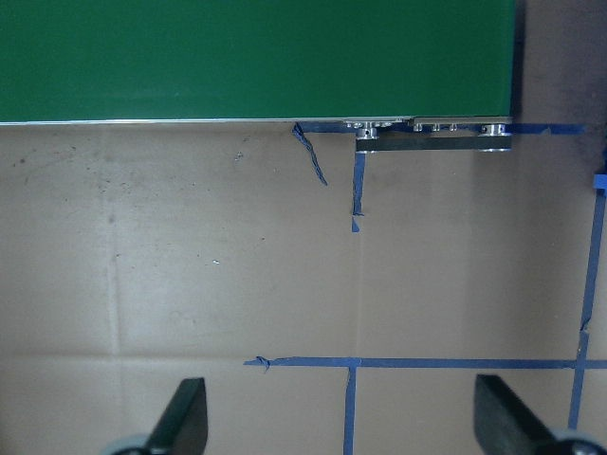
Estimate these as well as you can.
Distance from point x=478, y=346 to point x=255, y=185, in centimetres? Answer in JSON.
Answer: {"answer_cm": 28.4}
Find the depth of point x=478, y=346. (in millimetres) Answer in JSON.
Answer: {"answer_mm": 460}
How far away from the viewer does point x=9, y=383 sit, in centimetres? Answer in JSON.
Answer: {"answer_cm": 47.1}
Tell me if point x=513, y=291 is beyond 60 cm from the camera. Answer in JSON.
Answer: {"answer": false}
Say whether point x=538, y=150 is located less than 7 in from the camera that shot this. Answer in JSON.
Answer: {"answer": false}
